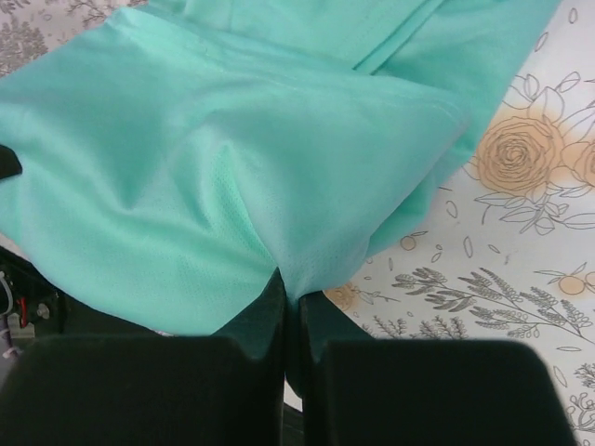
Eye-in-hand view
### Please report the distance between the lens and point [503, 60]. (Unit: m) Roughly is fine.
0.18 metres

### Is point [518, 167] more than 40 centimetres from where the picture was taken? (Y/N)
N

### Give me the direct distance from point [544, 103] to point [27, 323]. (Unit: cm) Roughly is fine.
56 centimetres

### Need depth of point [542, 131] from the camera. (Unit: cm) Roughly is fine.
19 centimetres

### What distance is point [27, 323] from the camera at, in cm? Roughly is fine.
45 centimetres

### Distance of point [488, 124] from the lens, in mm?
195 millimetres

